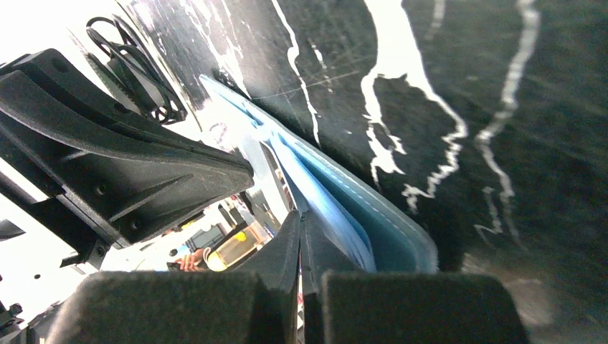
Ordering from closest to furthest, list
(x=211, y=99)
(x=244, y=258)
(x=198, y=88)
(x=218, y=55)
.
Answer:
1. (x=218, y=55)
2. (x=211, y=99)
3. (x=198, y=88)
4. (x=244, y=258)

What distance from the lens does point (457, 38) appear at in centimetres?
4.2

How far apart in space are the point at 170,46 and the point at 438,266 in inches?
9.51

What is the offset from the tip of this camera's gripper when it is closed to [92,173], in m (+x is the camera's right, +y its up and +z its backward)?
(-0.108, 0.020, -0.011)

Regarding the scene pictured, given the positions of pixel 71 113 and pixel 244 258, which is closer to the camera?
pixel 71 113

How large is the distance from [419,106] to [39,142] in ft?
0.53

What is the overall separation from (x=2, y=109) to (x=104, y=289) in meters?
0.14

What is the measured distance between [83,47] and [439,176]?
0.45m

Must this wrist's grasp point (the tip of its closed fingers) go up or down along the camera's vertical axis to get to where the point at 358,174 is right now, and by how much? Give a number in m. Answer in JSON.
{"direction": "up", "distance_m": 0.019}

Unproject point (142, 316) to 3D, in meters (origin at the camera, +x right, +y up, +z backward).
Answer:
(-0.016, -0.014, -0.030)

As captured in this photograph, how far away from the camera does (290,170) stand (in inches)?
4.89

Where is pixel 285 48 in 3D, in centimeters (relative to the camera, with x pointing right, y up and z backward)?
(-0.5, 3.5, -8.5)

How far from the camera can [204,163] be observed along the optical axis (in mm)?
172

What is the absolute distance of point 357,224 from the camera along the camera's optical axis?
0.319ft

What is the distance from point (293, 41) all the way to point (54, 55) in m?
0.15

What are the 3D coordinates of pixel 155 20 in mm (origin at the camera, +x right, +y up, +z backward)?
(-108, 112, -222)

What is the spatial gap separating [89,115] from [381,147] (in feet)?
0.50

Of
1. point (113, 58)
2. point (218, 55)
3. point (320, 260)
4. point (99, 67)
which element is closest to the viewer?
point (320, 260)

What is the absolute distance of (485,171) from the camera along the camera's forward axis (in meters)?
0.05

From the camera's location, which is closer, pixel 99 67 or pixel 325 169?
pixel 325 169

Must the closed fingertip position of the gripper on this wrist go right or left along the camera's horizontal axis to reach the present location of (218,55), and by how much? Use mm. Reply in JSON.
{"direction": "left", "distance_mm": 38}

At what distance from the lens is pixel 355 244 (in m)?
0.10

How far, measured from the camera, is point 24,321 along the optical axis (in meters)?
0.39

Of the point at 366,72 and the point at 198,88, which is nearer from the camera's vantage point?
the point at 366,72

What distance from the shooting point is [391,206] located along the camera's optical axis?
3.26 inches

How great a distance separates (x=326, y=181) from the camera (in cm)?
10.6

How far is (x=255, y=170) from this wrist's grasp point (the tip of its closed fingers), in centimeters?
5.5
